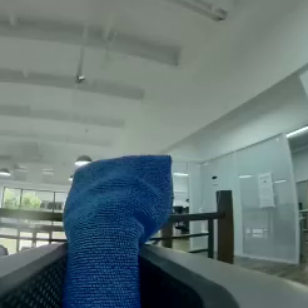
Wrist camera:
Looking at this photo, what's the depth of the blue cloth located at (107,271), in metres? 0.081
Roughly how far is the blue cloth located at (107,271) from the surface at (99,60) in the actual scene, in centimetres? 365.8
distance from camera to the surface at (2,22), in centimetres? 188.4
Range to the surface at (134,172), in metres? 0.118
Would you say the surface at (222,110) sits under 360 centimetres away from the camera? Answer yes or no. Yes
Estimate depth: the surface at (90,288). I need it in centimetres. 7.6
